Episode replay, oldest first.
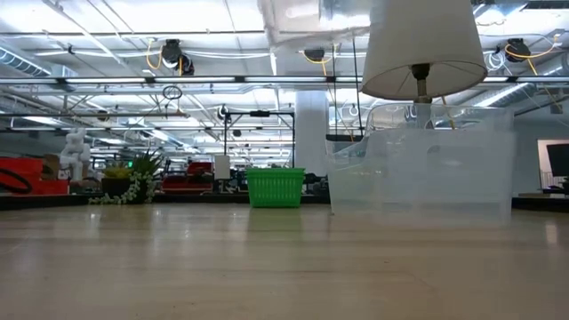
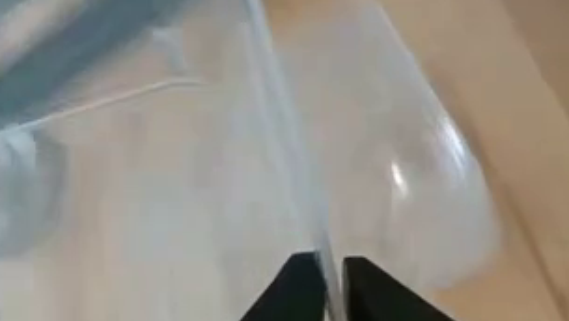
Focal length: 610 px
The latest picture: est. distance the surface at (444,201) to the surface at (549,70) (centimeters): 10
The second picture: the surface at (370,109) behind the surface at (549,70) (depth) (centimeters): 6
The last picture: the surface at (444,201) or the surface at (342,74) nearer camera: surface at (444,201)
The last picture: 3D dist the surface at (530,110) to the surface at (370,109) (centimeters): 11
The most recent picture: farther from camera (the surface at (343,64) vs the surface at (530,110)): surface at (343,64)
